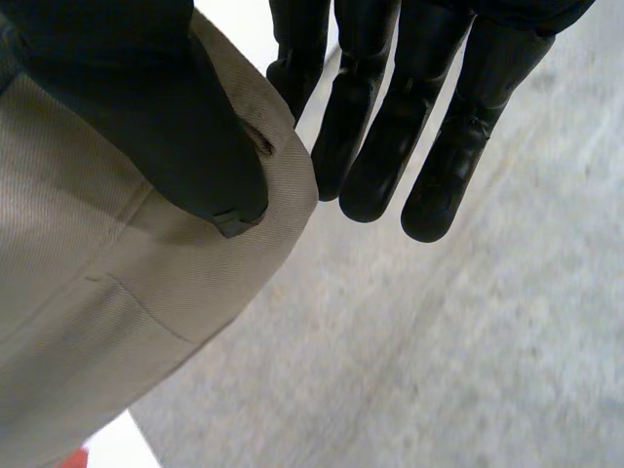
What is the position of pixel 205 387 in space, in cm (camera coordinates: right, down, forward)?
(-21.4, 32.4, 79.0)

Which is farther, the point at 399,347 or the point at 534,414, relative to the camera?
the point at 399,347

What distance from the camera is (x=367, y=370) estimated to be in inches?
25.97

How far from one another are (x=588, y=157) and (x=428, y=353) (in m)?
0.426

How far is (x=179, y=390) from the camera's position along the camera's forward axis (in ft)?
2.672

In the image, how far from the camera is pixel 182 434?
767 mm

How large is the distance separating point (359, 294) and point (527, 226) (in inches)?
12.29

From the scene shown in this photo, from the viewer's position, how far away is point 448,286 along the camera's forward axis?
25.92 inches

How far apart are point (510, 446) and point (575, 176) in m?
0.437

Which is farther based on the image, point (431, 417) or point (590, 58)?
point (590, 58)

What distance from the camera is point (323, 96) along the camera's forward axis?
3.319 feet

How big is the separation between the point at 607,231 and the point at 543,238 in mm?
86

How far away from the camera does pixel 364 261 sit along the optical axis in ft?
2.458

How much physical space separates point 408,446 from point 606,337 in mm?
323

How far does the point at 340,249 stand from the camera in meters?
0.784

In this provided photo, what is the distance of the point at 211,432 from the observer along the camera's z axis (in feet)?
2.431

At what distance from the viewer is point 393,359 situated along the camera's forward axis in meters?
0.647

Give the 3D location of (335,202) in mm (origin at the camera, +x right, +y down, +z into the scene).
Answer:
(59, -62, 841)

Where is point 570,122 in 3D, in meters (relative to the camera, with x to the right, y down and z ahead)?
(0.468, -0.194, 0.678)

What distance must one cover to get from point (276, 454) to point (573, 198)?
66.4 centimetres
